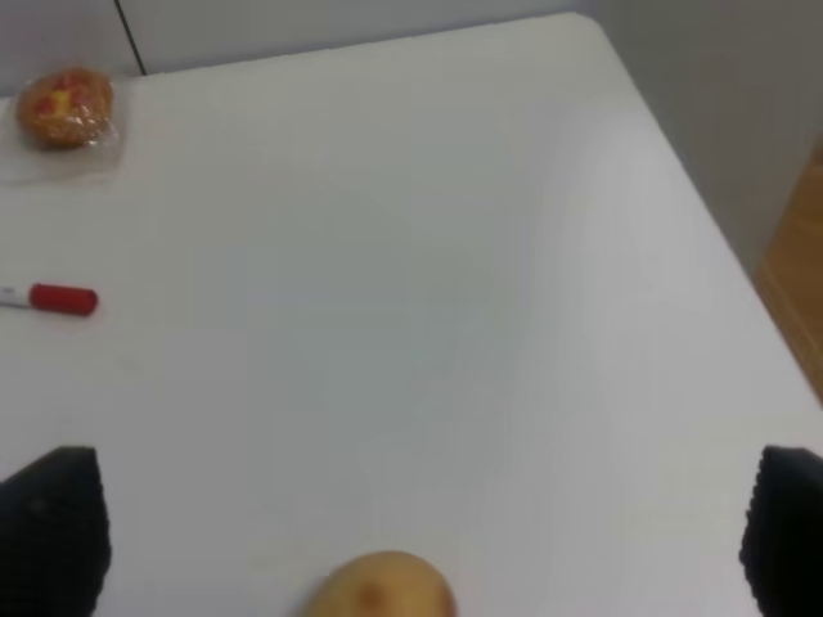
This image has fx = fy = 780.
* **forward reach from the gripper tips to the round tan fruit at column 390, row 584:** 171 millimeters.
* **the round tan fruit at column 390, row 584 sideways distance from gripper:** Left 8 millimeters.
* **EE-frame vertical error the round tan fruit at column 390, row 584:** Down 169 millimeters.
